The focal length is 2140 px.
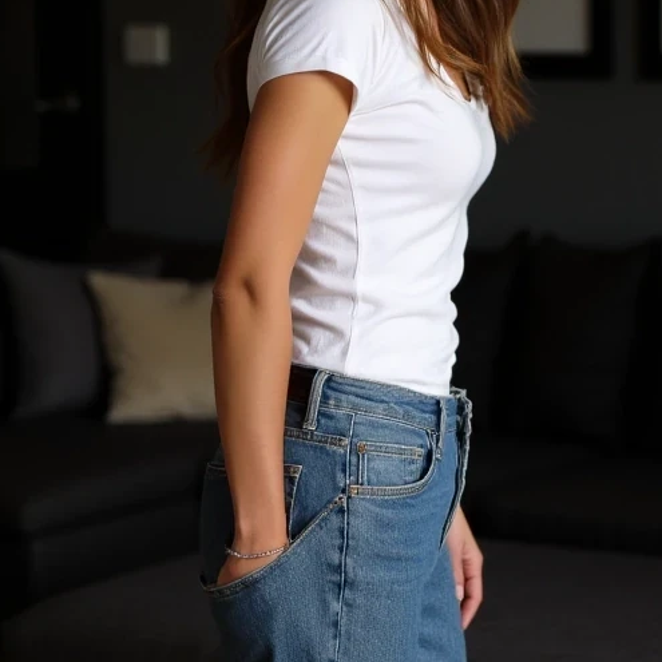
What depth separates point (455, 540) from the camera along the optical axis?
2.35 meters

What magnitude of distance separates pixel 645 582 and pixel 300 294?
1.76 meters

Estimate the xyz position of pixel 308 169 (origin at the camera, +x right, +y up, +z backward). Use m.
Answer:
(-0.02, 0.14, -1.84)

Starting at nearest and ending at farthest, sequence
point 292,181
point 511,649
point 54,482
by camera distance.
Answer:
point 292,181, point 511,649, point 54,482

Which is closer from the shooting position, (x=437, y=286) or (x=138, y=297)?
(x=437, y=286)

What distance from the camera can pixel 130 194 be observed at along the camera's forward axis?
6.15 metres

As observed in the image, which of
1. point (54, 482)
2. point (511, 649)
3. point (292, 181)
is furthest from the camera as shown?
point (54, 482)

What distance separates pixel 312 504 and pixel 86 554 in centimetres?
292

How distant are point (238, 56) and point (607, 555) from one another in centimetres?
195

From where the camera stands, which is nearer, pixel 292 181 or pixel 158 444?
pixel 292 181

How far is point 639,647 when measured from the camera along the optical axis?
10.4ft

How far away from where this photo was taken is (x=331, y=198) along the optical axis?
1.91 meters

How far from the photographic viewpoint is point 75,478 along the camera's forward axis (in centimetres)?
476

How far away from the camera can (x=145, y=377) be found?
530 cm

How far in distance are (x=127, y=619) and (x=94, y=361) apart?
81.5 inches

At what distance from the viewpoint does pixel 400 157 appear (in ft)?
6.30

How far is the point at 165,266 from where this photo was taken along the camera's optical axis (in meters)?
5.67

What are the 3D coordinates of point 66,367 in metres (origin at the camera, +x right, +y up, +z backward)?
(-0.67, -0.09, -5.42)

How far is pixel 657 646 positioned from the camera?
3179mm

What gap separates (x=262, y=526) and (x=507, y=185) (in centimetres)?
371

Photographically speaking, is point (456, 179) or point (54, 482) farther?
point (54, 482)

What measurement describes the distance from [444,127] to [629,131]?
11.3 feet

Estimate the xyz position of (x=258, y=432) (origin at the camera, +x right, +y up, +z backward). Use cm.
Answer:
(-6, -9, -186)
